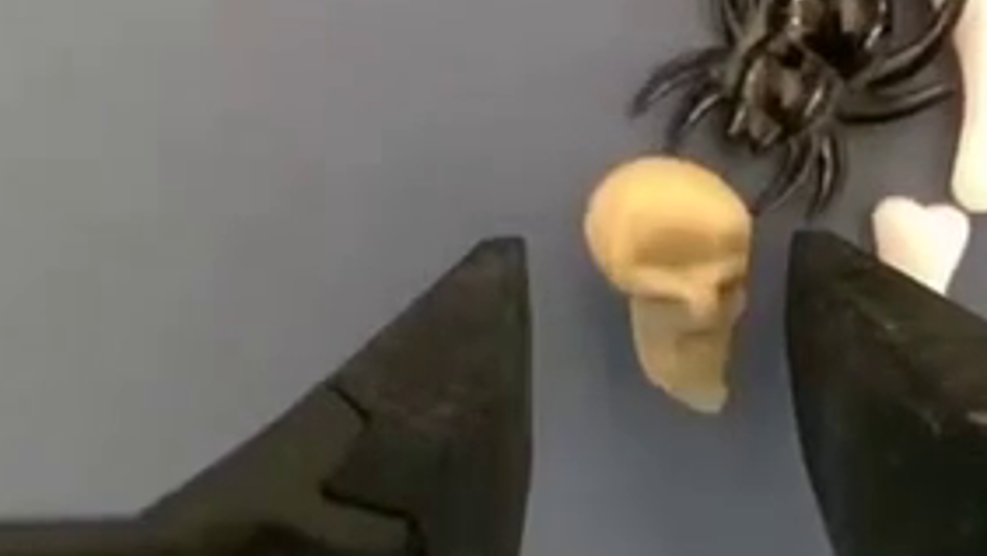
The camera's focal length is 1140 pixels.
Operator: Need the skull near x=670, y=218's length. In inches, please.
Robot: 0.9 inches
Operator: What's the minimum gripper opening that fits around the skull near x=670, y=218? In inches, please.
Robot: 0.5 inches
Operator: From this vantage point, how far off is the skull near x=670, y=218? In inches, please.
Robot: 4.2 inches
